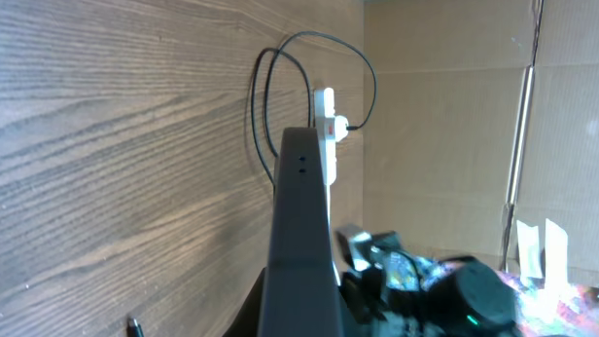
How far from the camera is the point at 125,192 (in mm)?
282

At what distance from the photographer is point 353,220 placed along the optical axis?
3.230 feet

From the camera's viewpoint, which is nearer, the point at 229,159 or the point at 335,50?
the point at 229,159

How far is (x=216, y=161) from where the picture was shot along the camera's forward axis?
1.280 ft

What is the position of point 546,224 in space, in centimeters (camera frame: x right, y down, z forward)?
(68.8, 15.5, 86.3)

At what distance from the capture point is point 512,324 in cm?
29.4

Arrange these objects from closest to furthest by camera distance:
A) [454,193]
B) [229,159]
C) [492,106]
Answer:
[229,159], [492,106], [454,193]

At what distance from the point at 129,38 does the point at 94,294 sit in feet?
0.724

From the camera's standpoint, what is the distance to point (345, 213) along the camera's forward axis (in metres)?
0.914

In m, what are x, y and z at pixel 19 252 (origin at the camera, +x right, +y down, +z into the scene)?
(-0.190, 0.057, 0.214)

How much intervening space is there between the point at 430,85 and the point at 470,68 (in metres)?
0.108

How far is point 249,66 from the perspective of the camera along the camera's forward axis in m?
0.439

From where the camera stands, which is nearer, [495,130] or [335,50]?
[335,50]

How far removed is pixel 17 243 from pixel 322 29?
617 mm

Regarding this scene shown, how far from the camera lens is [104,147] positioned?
0.859ft

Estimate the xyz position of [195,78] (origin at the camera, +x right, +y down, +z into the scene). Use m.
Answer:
(-0.115, -0.100, 0.351)

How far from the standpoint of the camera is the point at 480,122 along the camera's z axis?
2.882 feet

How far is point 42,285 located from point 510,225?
1.049 metres

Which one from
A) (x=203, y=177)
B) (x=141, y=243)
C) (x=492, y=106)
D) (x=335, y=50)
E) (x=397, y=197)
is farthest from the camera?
(x=397, y=197)

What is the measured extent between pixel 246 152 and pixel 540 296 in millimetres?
996

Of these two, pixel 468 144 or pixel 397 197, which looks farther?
pixel 397 197

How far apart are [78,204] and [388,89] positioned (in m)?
0.890

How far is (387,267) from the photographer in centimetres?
33.8
